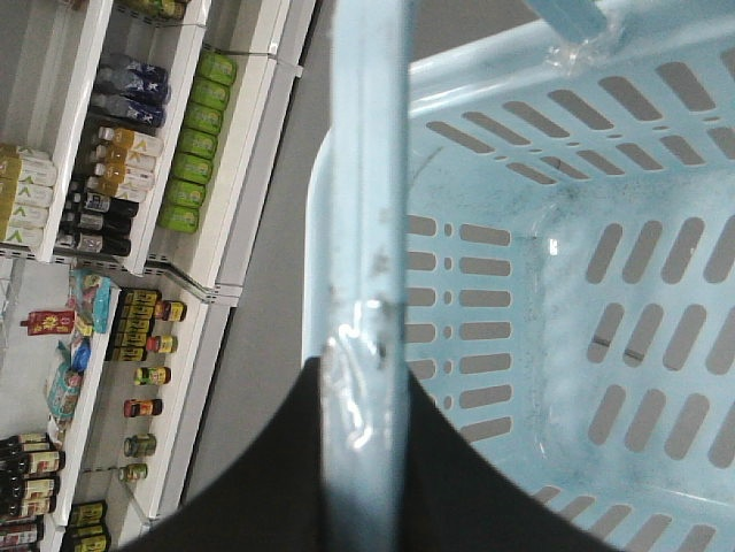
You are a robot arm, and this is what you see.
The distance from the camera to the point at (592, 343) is 289 mm.
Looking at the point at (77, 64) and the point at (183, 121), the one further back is the point at (183, 121).
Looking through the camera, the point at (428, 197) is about 269 mm away.
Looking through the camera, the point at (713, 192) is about 255 mm away.
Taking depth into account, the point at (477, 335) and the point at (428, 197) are 79 mm apart.
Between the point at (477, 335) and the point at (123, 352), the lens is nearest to the point at (477, 335).
